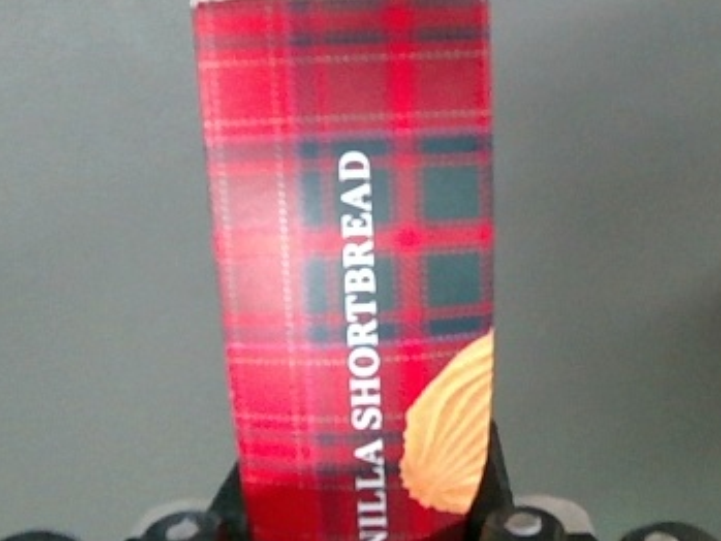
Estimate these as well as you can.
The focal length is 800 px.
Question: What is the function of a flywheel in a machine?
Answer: Storing rotational energy

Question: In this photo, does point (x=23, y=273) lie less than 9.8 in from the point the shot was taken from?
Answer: no

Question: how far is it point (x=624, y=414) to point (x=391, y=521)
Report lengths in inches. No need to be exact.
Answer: 22

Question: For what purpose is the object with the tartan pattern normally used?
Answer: Packaging shortbread biscuits

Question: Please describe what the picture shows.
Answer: A red tartan box of vanilla shortbread, with a biscuit pictured on its front, is seen between the dark parts of a gripper against a plain grey background.

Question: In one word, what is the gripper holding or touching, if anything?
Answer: Box

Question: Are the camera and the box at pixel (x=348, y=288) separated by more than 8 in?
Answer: no

